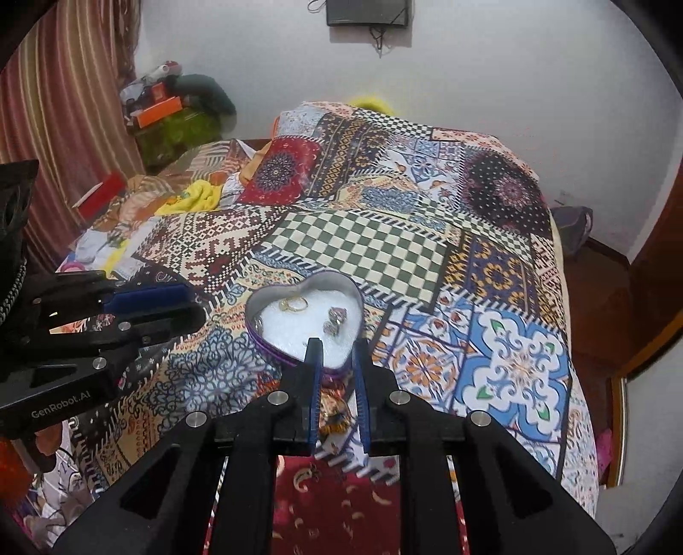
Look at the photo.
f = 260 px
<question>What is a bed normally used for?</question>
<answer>A bed is normally used for sleeping or resting.</answer>
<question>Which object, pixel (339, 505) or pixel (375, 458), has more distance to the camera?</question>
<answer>pixel (375, 458)</answer>
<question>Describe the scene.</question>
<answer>Black gripper arms reach over a surface covered with a colorful patchwork-patterned cloth, where a heart-shaped container holds some small jewelry. Clothes and other items are piled at the left near a curtain. A pale wall with a dark object mounted high on it is in the background.</answer>
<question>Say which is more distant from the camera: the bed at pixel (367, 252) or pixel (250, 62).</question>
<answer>pixel (250, 62)</answer>
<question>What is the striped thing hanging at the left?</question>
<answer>It is a curtain with vertical stripes.</answer>
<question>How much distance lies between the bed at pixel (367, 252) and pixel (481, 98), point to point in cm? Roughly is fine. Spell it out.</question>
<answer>one hundred twenty-nine centimetres</answer>
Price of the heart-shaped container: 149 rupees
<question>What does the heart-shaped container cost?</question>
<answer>149 rupees</answer>
